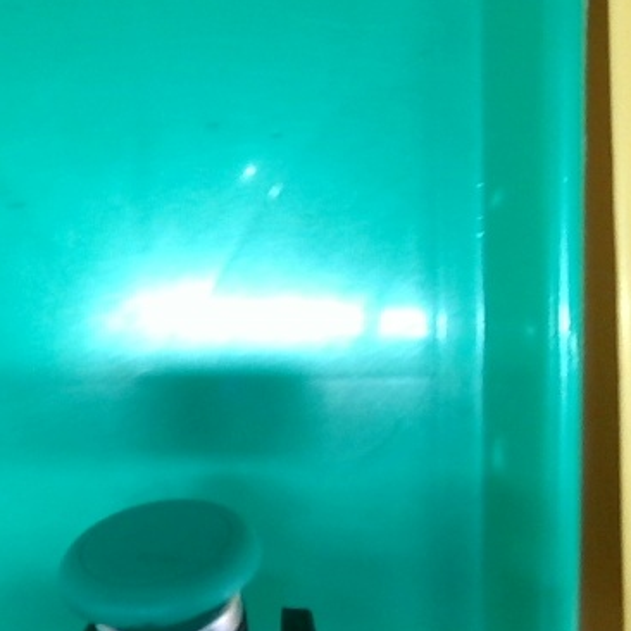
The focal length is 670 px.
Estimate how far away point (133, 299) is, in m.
0.209
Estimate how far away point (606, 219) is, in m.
0.189
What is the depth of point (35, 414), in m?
0.211
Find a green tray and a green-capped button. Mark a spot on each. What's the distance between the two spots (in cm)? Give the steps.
Green tray: pixel (61, 257), depth ~ 20.8 cm
Green-capped button: pixel (156, 566), depth ~ 12.7 cm
Gap in the image plane ~ 8.7 cm
Depth gap = 20.8 - 12.7 = 8.1 cm
Total distance = sqrt(gap in the image plane**2 + depth gap**2) = sqrt(8.7**2 + 8.1**2) = 11.9 cm
